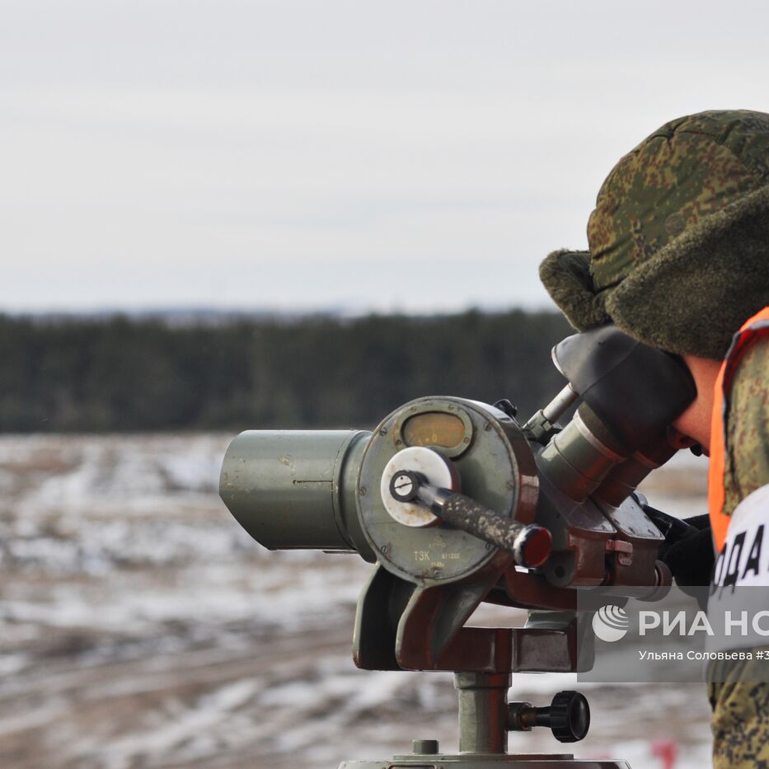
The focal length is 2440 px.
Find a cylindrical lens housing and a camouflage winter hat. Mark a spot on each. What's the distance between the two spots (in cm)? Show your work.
Cylindrical lens housing: pixel (297, 487), depth ≈ 226.5 cm
Camouflage winter hat: pixel (717, 227), depth ≈ 184.6 cm
Difference across the image ≈ 42.5 cm
Depth difference = 226.5 - 184.6 = 41.9 cm
Straight-line distance = √(difference across the image² + depth difference²) = √(42.5² + 41.9²) = 59.7 cm
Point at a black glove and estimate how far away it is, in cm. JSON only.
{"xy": [686, 546], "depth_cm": 242.3}
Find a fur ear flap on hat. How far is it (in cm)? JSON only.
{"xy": [734, 258], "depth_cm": 185.9}
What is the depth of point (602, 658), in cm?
238.9
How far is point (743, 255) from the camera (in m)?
1.858
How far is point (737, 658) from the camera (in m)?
1.628
